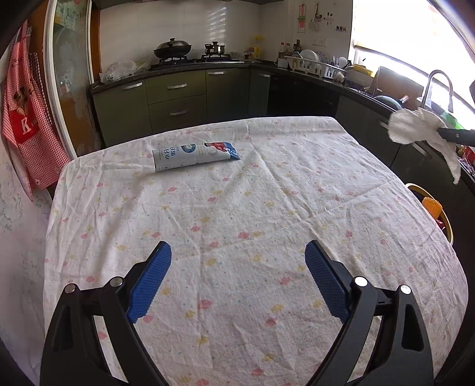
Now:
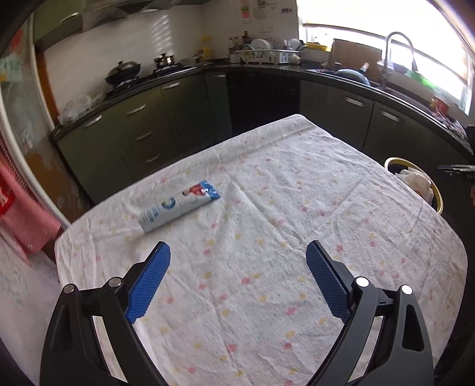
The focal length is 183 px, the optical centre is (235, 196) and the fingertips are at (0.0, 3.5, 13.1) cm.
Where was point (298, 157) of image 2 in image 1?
[323, 149]
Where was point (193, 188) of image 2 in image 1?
[216, 143]
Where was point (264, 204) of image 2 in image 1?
[281, 175]
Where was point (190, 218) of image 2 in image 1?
[204, 168]
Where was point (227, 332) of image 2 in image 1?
[205, 285]
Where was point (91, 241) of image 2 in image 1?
[100, 168]
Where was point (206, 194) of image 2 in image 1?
[227, 151]
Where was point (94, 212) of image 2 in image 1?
[112, 147]
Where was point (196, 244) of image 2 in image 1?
[203, 191]
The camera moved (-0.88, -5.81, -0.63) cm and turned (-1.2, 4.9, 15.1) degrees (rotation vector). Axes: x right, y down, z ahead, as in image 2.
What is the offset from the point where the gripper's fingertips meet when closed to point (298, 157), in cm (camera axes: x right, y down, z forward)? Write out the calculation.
In image 1: (323, 149)
Lens distortion: too large to triangulate
Depth: about 32.4 cm
Right of the camera: about 11.8 cm
Down from the camera: about -7.2 cm
From the fingertips = (right, down, depth) - fingertips = (11.8, -7.2, 32.4) - (0.0, 3.5, 13.1) = (11.8, -10.7, 19.3) cm
Between the fingers? no
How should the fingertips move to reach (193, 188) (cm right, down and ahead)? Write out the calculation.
In image 1: (216, 143)
Lens distortion: small
With the camera's turn undone = (216, 143) rotated by (1.2, -4.9, -15.1) degrees = (186, 147)
Disparity in y = 147 - 188 = -41 px
Pixels from centre = 147 - 196 = -49 px
Depth = (focal length * move down - pixels from centre * move ahead) / disparity = (183 * (-5.81) - (-49) * (-0.63)) / (-41) = (-1063.23 - 30.87) / (-41) = -1094.1 / (-41) = 26.7 cm
Right of the camera = (x - centre x) * depth / focal length = (193 - 235) * 26.7 / 183 = -6.1 cm
Down from the camera = (y - centre y) * depth / focal length = (188 - 196) * 26.7 / 183 = -1.2 cm
From the fingertips = (right, down, depth) - fingertips = (-6.1, -1.2, 26.7) - (0.0, 3.5, 13.1) = (-6.1, -4.7, 13.6) cm
Between the fingers? no
